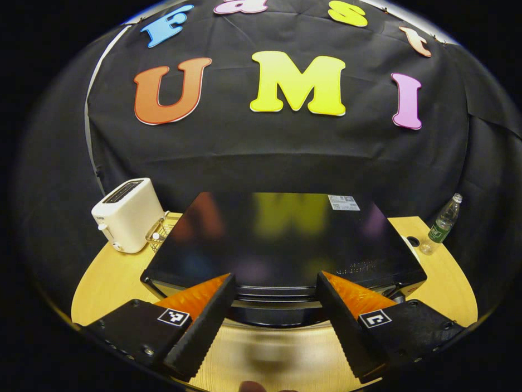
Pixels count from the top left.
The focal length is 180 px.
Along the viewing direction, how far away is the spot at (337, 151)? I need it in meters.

The camera is 0.552m from the spot at (337, 151).

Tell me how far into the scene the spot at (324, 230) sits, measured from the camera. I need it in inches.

Around 8.0in.

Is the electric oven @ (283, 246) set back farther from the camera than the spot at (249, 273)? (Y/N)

Y.

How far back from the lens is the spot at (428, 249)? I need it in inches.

I'd estimate 11.8in.

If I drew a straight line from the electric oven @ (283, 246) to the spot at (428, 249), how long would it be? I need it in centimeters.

I'd say 45.4cm.

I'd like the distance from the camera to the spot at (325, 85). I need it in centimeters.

That's 46.3cm.

